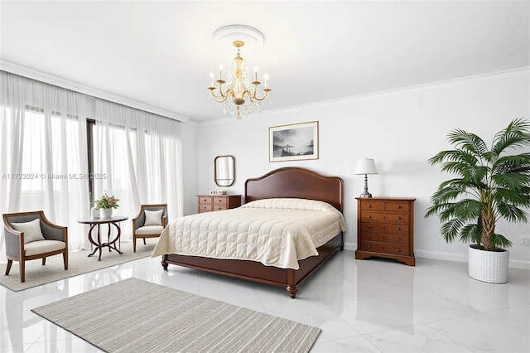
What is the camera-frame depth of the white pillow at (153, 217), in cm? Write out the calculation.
Edges: (144, 211), (163, 211)
True size across the view ≈ 34.0 cm
Size in pixels = 163 - 144 = 19 px
Focal length ≈ 280 px
Distance from the camera = focal length * true size / size in pixels = 280 * 34.0 / 19 = 501.1 cm
